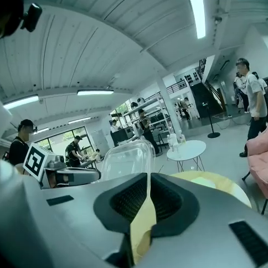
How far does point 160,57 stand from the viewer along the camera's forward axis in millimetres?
1956

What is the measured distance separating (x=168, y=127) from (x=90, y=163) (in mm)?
2870

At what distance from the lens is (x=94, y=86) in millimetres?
2602

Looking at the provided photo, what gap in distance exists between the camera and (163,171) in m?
1.697

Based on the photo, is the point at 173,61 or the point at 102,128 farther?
the point at 102,128

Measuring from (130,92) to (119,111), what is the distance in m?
1.869

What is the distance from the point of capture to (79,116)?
421.8 cm

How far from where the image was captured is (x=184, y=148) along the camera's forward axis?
0.919m

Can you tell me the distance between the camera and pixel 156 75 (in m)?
2.793

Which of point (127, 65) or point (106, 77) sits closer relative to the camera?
point (127, 65)

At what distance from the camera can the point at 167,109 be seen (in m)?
2.939

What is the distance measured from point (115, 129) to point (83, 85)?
207.3 centimetres

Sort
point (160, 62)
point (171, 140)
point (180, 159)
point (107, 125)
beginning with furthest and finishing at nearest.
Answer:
point (107, 125)
point (160, 62)
point (171, 140)
point (180, 159)

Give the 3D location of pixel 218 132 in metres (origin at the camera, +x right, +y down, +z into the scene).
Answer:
(2.672, -0.051, 1.853)

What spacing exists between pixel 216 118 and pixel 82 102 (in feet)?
18.203

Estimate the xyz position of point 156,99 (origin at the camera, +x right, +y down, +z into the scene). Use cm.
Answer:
(81.5, -128.5, 292.2)

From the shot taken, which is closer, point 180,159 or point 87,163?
point 180,159

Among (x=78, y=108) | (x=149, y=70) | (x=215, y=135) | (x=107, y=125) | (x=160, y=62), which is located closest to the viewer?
(x=215, y=135)

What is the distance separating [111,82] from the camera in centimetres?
275.6

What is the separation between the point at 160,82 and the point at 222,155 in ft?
10.067

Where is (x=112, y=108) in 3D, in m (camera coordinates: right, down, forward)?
(-1.365, -1.567, 5.054)

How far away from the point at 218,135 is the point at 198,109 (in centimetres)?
238.7

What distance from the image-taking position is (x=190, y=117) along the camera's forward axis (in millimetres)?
4427
